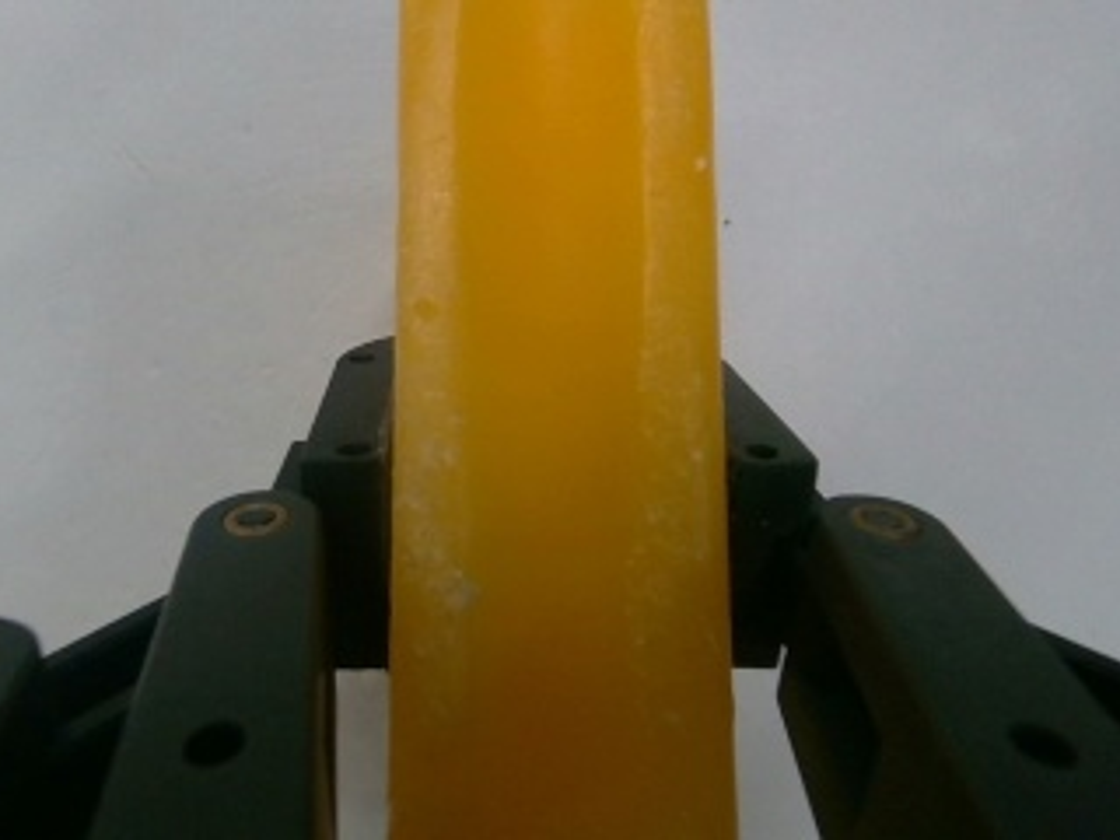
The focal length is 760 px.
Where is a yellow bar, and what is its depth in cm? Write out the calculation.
Pixel: (561, 722)
Edges: (397, 419), (719, 419)
Size in the image = 719 - 397 = 322 px
Physical size: about 3.1 cm
Distance from the camera = focal length * physical size / size in the image = 760 * 3.1 / 322 = 7.3 cm
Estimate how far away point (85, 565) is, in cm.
12.8
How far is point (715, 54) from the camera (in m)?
0.144
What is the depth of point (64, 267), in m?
0.134
